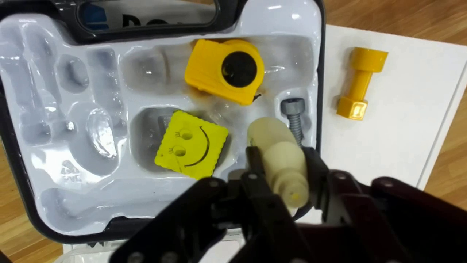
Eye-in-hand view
Say the case at column 95, row 88 is blown leftward. Does it drift toward the middle or the edge of the image? Return JSON.
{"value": "the edge"}
After rotating the image 180 degrees, does the grey screw at column 292, row 105 appear to the left of the yellow sponge? Return JSON.
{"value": "yes"}
Which way, left or right, should the view swing so the shot moves off the grey screw at column 292, row 105 and onto the yellow sponge? Return JSON.
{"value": "left"}
